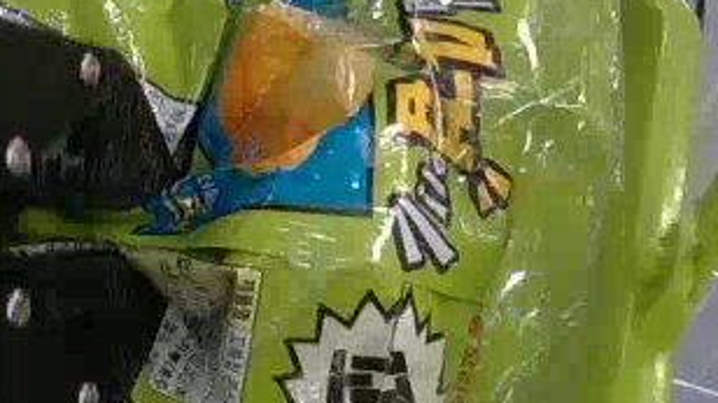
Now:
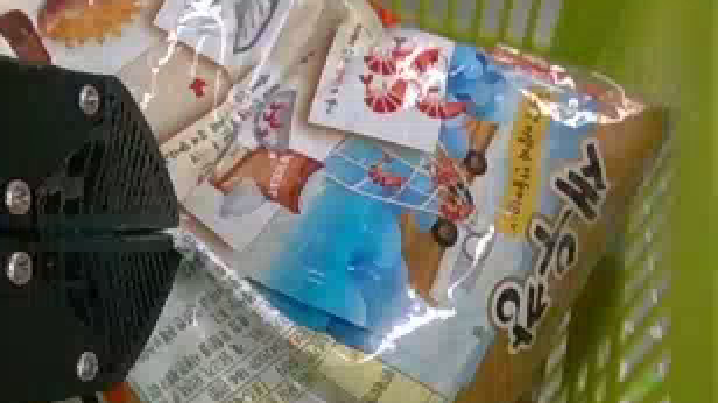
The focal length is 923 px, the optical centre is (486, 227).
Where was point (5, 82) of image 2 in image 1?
on the gripper
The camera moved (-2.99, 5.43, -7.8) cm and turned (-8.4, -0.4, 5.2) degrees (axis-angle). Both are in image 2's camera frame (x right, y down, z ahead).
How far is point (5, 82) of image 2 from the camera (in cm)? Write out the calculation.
Match in image 1: it moves with the camera, so can't triangulate
Depth by eye ~ 12.8 cm
